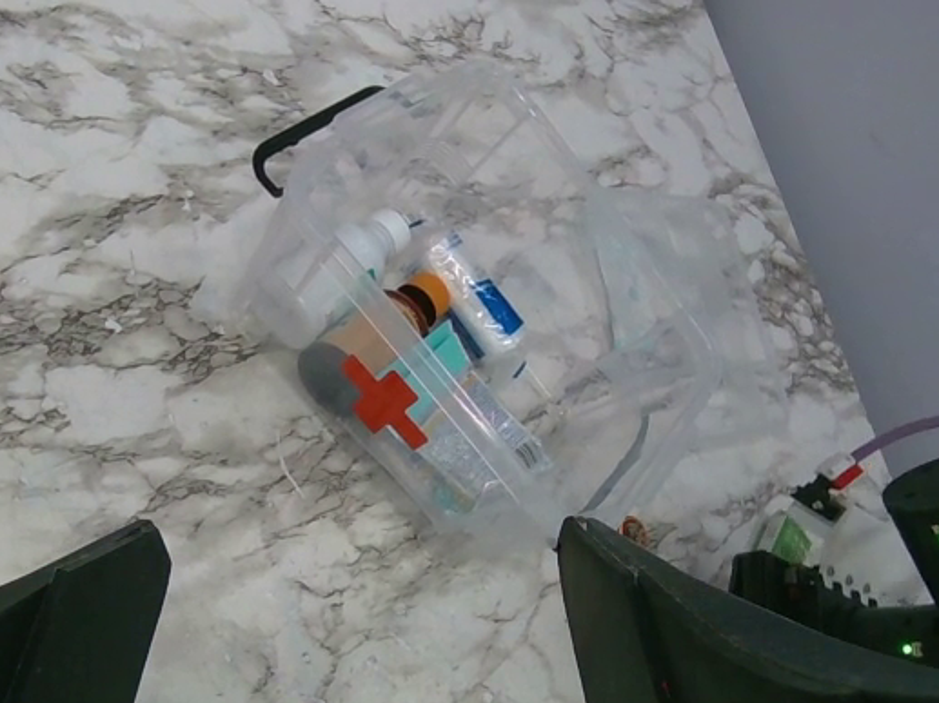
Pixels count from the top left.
How far apart sideways are the gripper tips and the black handle, and in what direction?
Answer: 0.048 m left
teleop check: sideways distance from claw to the white bottle at (309, 289)?
Answer: 0.031 m left
How far should I advance the hand so its fingertips are level with the white bottle at (309, 289)?
Answer: 0.184 m
Please estimate how far the black handle lies ahead of the gripper tips along its pointing axis.
Answer: 0.251 m
